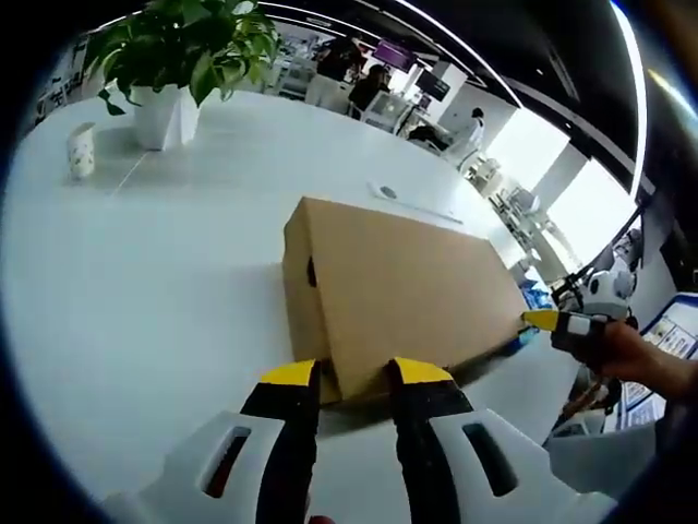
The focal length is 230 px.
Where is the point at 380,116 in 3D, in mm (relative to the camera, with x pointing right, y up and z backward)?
(263, 1663, -2288)

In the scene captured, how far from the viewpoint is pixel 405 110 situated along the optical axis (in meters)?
2.32

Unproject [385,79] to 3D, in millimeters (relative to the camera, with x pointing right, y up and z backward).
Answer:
(323, 2072, -2030)

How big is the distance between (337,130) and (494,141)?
548.1 centimetres

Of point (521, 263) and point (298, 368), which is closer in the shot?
point (298, 368)

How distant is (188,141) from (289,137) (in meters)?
0.24

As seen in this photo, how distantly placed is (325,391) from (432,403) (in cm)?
6.4

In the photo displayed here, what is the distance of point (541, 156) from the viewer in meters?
3.45

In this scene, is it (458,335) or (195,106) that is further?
(195,106)

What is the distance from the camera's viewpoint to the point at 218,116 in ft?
1.37

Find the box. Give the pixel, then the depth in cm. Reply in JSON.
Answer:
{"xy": [404, 294], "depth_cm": 15.8}

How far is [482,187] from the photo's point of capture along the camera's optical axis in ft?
13.40

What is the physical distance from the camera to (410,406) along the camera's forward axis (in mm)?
70

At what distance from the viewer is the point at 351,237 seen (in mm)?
167

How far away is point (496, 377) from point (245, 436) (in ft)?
1.17

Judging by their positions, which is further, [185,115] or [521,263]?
[521,263]

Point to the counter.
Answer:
(142, 273)

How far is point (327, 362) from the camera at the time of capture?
0.11 metres

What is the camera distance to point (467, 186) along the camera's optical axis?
3.095 ft
